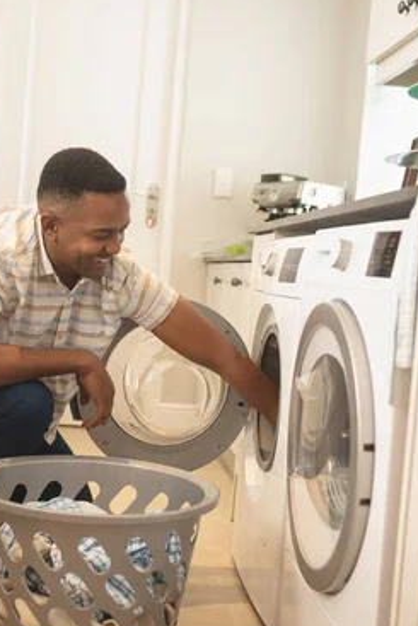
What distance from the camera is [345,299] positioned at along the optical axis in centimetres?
156

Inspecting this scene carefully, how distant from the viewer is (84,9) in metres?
4.13

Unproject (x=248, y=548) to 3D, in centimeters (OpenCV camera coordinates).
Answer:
(9, 54, 221)

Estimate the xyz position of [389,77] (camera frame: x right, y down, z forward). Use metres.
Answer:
(0.50, -0.65, 2.69)

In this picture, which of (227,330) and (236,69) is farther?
(236,69)

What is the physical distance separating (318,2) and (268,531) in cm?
286

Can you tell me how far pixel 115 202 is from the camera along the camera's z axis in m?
1.85

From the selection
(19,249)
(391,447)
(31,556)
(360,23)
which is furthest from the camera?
(360,23)

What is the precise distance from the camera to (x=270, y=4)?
419 centimetres

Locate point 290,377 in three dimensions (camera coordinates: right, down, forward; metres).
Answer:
(0.16, 0.13, 1.87)

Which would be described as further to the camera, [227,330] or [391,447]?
[227,330]

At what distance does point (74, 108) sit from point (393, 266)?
3.00 meters

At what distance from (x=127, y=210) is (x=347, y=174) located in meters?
2.27

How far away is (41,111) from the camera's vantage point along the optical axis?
13.6ft

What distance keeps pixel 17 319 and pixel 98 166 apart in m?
0.36

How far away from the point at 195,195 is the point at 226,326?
2082mm

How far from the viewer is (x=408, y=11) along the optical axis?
8.18ft

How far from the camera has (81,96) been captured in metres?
4.15

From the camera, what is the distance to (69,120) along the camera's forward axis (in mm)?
4147

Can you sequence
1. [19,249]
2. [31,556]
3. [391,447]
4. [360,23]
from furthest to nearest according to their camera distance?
[360,23], [19,249], [31,556], [391,447]

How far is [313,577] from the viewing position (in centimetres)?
159

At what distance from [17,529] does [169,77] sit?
116 inches

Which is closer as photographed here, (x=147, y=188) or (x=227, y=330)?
(x=227, y=330)
